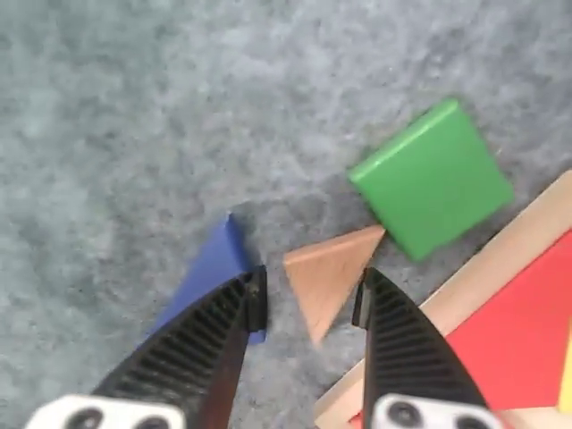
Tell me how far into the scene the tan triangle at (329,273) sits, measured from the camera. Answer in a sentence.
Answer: The depth of the tan triangle at (329,273) is 128 millimetres.
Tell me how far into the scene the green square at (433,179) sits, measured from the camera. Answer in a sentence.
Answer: The depth of the green square at (433,179) is 116 millimetres.
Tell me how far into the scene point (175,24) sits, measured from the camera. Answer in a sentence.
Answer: The depth of point (175,24) is 113 millimetres.
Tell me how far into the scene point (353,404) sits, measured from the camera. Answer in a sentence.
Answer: The depth of point (353,404) is 144 millimetres.
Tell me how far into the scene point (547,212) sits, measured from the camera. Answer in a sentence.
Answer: The depth of point (547,212) is 123 millimetres.
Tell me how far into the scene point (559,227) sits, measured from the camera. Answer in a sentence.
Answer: The depth of point (559,227) is 122 millimetres.
